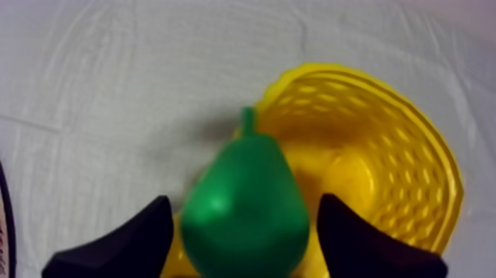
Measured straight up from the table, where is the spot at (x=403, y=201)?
3.7 cm.
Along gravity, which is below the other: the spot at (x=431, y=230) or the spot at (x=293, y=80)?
The spot at (x=431, y=230).
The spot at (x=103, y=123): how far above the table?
0.0 cm.
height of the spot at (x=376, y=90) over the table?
9.6 cm.
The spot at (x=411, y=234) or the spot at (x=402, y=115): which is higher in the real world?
The spot at (x=402, y=115).
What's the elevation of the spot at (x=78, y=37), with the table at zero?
0.0 cm.
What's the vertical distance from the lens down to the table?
26.6 cm.
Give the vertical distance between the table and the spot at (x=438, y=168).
8.6 cm.
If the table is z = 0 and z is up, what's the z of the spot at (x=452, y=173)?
9.6 cm.
